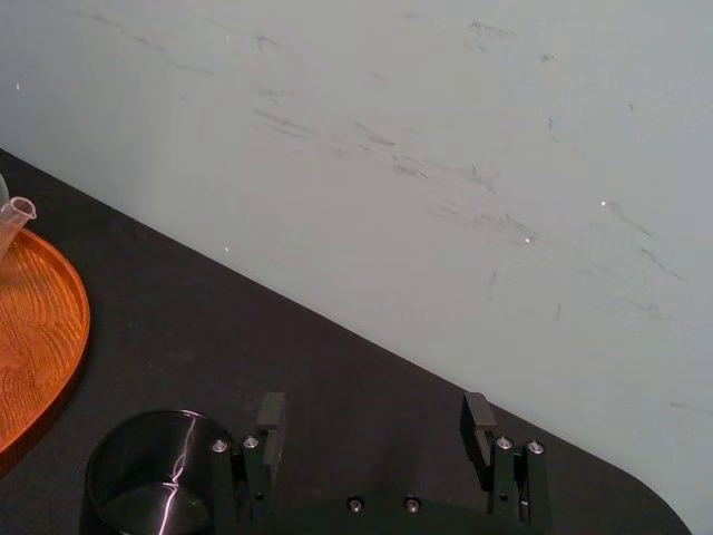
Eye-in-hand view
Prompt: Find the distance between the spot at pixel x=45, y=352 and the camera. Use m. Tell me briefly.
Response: Seen from the camera, the spot at pixel x=45, y=352 lies at a depth of 0.282 metres.

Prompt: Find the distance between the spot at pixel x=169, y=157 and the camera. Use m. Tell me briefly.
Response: Seen from the camera, the spot at pixel x=169, y=157 lies at a depth of 0.448 metres.

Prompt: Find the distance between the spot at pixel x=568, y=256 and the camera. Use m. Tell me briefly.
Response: Seen from the camera, the spot at pixel x=568, y=256 lies at a depth of 0.362 metres.

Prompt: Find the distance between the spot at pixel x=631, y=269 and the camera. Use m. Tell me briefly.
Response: Seen from the camera, the spot at pixel x=631, y=269 lies at a depth of 0.350 metres.

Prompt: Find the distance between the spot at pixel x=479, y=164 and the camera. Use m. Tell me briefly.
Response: Seen from the camera, the spot at pixel x=479, y=164 lies at a depth of 0.360 metres.

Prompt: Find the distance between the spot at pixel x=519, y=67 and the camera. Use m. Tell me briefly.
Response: Seen from the camera, the spot at pixel x=519, y=67 lies at a depth of 0.328 metres.

